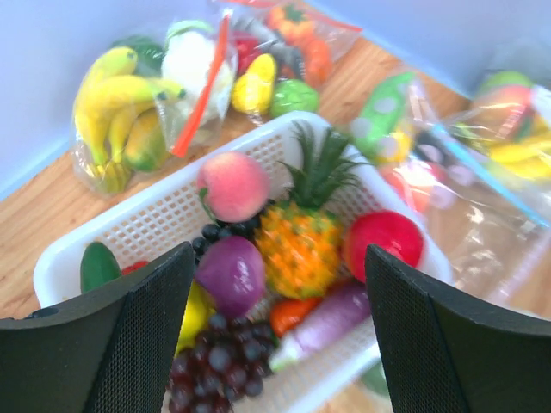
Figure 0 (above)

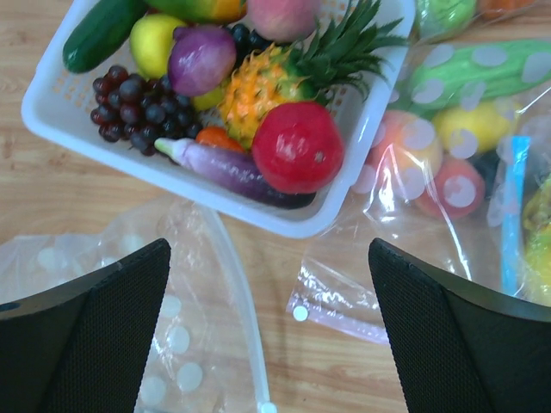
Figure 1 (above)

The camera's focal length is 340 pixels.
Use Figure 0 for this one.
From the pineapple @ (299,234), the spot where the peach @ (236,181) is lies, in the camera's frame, 2.4 inches left, 2.1 inches up and 0.3 inches back.
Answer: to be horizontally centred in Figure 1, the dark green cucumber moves right.
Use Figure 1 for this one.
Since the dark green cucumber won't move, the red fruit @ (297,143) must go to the left in the image to meet it.
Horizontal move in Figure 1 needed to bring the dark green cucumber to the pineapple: right.
